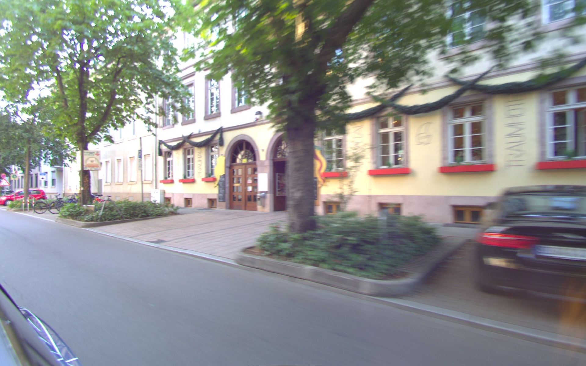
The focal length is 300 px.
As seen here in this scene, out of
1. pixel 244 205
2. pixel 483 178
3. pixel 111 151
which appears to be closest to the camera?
pixel 483 178

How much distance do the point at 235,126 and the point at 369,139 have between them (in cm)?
767

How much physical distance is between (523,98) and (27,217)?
2346 cm

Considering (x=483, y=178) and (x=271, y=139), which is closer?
(x=483, y=178)

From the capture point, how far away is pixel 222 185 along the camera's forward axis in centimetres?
1664

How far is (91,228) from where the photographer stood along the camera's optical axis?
11475 millimetres

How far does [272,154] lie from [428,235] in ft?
31.2

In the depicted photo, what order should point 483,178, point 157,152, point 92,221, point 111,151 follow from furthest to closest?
point 111,151 > point 157,152 > point 92,221 > point 483,178

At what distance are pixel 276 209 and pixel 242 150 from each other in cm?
492

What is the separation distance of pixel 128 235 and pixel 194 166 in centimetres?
913

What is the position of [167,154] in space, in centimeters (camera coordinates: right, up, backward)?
(-837, 183, -2105)

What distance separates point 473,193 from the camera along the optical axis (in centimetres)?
909

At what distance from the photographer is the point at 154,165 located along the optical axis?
848 inches

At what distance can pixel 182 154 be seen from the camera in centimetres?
1933

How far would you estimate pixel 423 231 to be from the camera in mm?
6104

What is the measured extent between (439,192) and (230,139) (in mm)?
10698

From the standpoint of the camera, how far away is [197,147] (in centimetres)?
1789

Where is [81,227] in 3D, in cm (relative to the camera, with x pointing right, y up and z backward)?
(-791, -168, -1162)

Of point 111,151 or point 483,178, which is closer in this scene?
point 483,178

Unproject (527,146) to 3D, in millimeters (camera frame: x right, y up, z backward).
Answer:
(6506, 945, -8295)

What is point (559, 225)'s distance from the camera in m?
3.14

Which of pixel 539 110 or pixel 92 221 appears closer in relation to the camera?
pixel 539 110

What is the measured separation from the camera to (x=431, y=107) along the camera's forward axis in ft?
31.6
